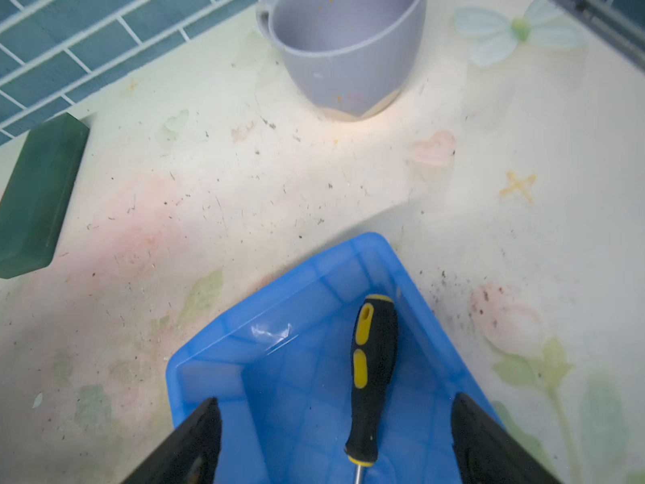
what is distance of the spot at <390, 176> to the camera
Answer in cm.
approx. 22.4 centimeters
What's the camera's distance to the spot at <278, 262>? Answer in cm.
approx. 22.3 centimeters
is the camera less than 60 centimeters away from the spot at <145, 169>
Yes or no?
yes
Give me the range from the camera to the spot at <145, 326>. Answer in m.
approx. 0.236 meters
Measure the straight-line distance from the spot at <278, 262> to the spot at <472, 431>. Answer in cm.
approx. 17.1 centimeters
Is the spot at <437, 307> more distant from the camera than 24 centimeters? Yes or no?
no
